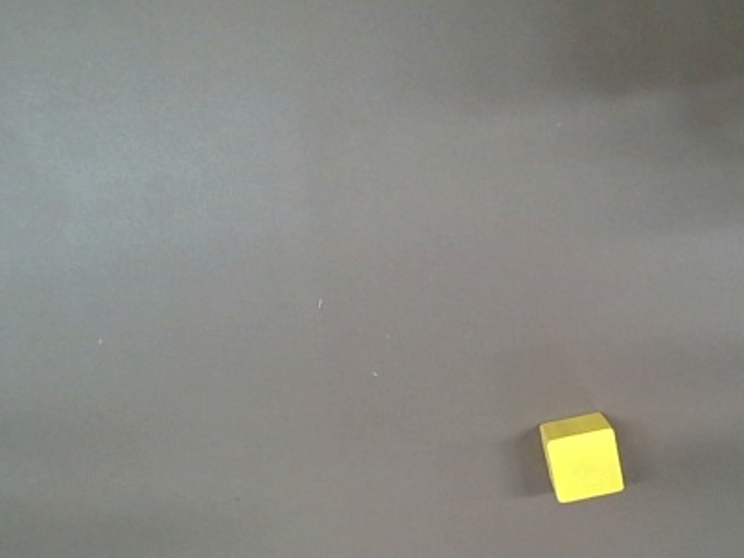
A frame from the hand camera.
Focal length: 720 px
Q1. Quick one: is the small bright yellow cube under 4 cm wide?
A1. No

